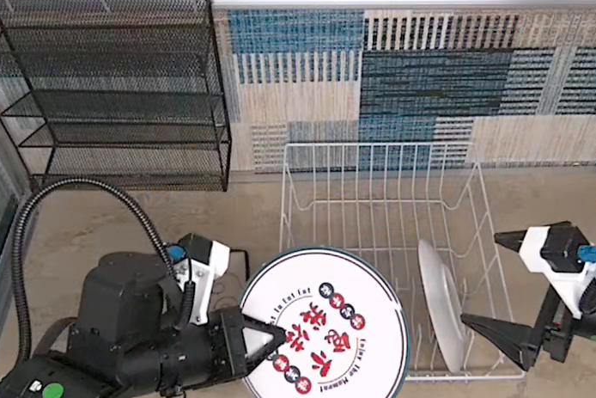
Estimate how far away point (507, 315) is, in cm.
59.9
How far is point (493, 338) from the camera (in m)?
0.640
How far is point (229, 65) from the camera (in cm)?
108.4
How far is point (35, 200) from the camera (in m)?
0.588
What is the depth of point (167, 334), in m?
0.588
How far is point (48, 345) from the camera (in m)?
0.535
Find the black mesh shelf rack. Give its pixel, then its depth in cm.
(95, 94), 111.7 cm
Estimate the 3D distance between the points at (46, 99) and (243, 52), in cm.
34.8
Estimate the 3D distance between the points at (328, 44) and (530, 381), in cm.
61.0
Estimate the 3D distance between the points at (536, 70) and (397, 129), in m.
0.256
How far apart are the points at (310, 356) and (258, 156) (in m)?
0.617
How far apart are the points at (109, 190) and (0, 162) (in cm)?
69.7
